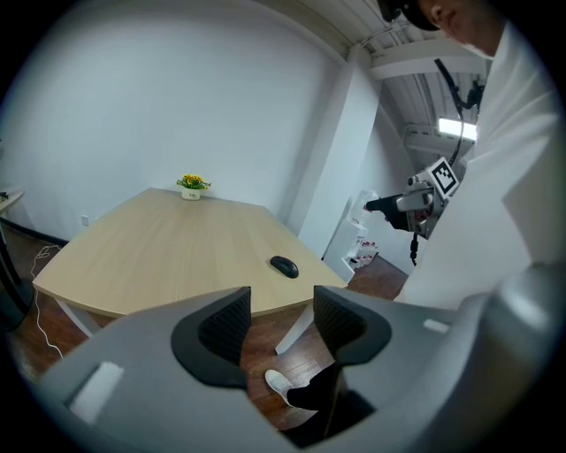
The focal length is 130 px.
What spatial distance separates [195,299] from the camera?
0.208 ft

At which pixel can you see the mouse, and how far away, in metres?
(285, 267), 0.450 metres

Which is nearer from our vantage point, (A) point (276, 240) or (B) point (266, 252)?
(B) point (266, 252)

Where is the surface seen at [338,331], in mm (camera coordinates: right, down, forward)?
(32, 62, 63)

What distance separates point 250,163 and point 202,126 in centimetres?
48.5

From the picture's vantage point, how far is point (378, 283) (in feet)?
7.392

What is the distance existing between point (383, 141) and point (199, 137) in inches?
111.03

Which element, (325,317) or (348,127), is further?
(348,127)

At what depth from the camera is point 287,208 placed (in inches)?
56.55

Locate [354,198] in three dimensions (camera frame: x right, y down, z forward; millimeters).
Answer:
(1145, -436, 2003)

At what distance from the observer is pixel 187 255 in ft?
1.201

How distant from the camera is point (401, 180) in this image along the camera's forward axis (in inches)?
106.81

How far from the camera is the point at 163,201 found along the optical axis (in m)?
0.642

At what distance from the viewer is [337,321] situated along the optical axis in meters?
0.065

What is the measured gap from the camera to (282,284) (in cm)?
40.0

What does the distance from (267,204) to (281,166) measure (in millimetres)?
394

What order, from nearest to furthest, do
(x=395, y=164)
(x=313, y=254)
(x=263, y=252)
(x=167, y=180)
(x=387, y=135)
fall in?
1. (x=263, y=252)
2. (x=313, y=254)
3. (x=167, y=180)
4. (x=387, y=135)
5. (x=395, y=164)

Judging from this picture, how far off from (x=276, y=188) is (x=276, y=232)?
2.091ft
